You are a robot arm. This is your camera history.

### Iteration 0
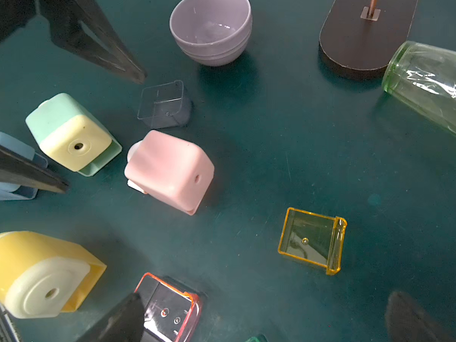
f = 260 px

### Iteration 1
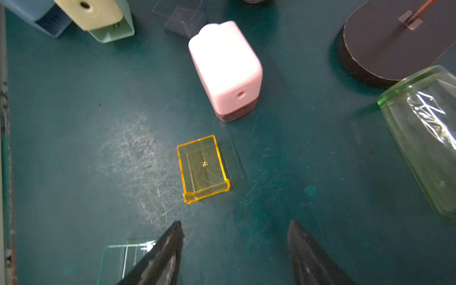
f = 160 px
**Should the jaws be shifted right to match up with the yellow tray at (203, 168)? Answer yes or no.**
no

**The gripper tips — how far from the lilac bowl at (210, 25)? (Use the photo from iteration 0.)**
roughly 0.40 m

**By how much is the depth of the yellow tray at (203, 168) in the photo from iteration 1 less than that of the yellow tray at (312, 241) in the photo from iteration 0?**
0.07 m

